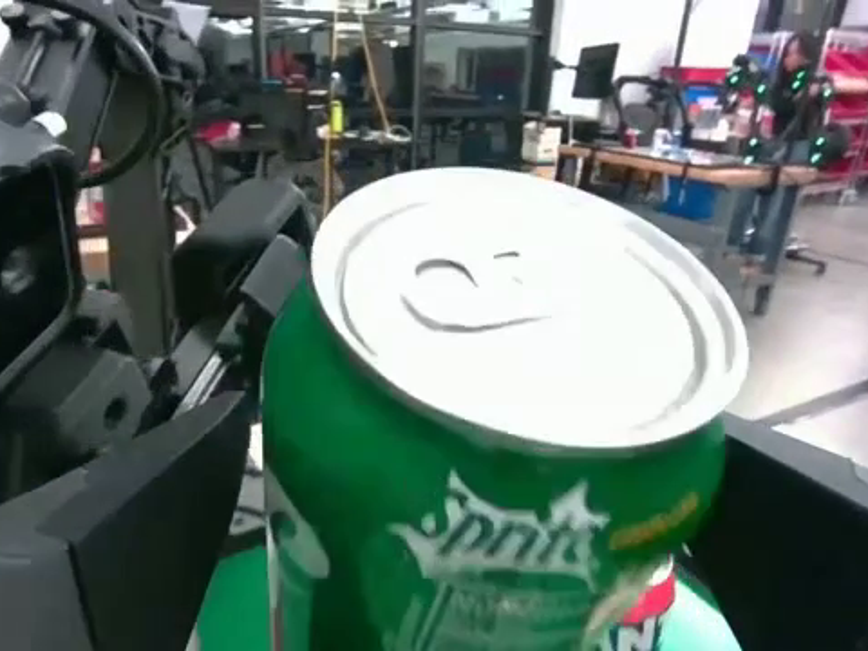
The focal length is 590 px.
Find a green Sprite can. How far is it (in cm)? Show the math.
Position in the image: (505, 364)
Opposite edges: (263, 409), (722, 409)
Size in the image = 722 - 263 = 459 px
Physical size ≈ 5.5 cm
Depth = focal length * physical size / size in the image = 590 * 5.5 / 459 = 7.1 cm
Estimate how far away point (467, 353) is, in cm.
6.9
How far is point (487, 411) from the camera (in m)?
0.062
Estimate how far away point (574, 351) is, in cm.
7.1
